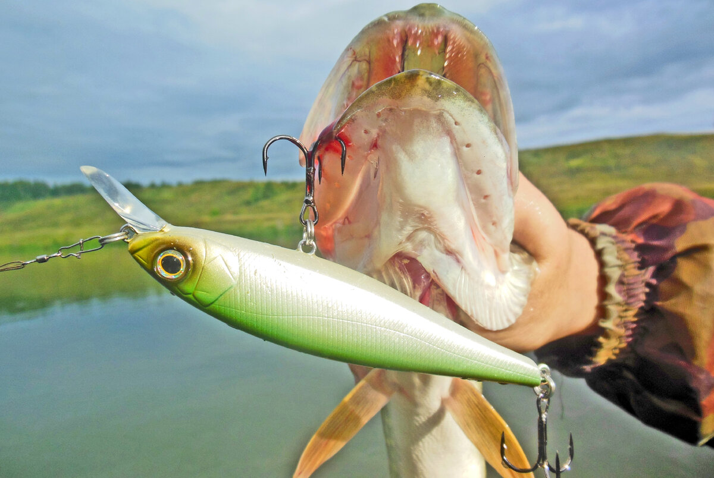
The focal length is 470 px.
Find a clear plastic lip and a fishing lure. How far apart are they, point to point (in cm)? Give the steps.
Clear plastic lip: pixel (124, 201), depth ≈ 11.9 cm
Fishing lure: pixel (306, 298), depth ≈ 11.5 cm
Offset across the image ≈ 5.3 cm
Depth offset = 11.9 - 11.5 = 0.4 cm
Straight-line distance = √(offset across the image² + depth offset²) = √(5.3² + 0.4²) = 5.3 cm
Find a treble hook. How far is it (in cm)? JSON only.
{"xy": [307, 170], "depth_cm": 12.6}
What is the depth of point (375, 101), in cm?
11.9
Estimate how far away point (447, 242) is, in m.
0.144
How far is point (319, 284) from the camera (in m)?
0.115
